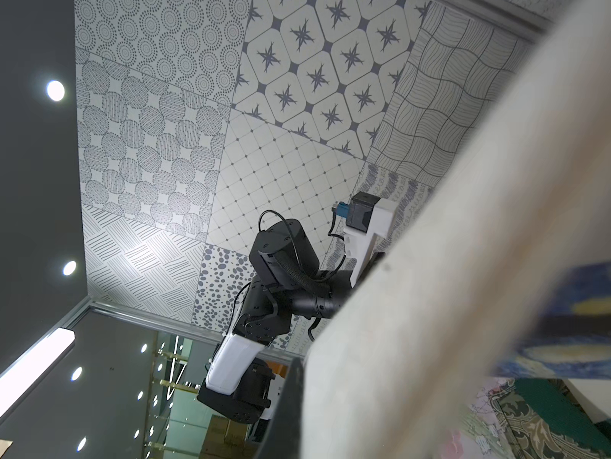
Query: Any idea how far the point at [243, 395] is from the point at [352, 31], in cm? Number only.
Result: 69.2
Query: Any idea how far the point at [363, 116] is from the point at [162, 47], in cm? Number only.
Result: 45.0
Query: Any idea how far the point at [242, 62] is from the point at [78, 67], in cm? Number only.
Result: 36.1
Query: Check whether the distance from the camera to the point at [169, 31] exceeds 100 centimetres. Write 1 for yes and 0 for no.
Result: 0
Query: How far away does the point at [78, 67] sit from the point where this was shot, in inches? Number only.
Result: 21.9
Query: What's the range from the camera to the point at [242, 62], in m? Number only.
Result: 0.542
